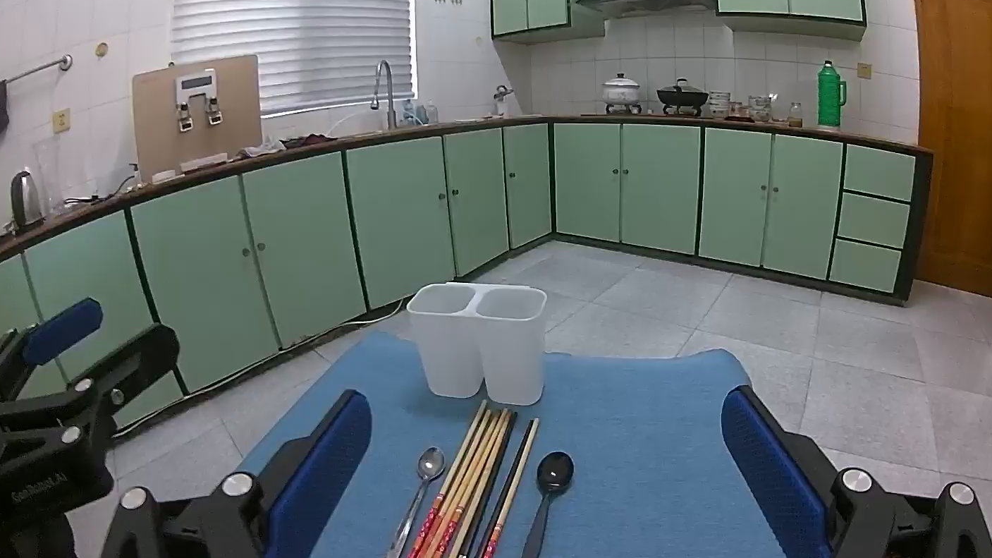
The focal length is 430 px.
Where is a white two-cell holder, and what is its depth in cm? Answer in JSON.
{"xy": [474, 332], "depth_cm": 45.6}
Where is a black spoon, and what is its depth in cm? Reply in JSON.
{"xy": [556, 469], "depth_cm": 36.9}
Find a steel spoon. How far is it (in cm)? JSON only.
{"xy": [431, 463], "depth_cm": 38.8}
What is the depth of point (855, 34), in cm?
161.1
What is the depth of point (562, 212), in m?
2.705
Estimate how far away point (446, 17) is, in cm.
235.0
